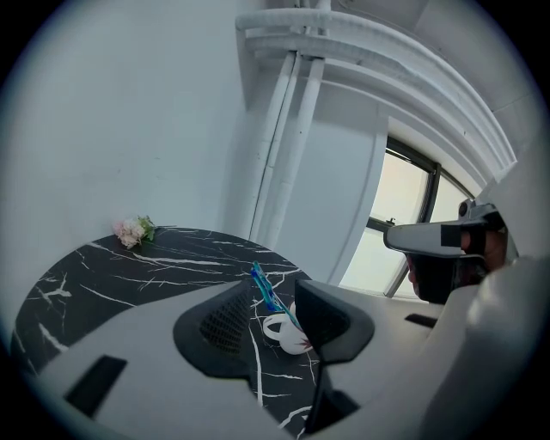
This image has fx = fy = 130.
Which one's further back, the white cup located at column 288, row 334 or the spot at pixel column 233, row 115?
The spot at pixel column 233, row 115
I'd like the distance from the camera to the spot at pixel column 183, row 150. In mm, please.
542 millimeters
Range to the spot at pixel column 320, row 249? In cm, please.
105.2 centimeters
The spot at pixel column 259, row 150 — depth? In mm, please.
756 millimeters
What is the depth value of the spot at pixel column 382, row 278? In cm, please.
129.9 centimeters
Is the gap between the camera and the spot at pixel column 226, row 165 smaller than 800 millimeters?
No
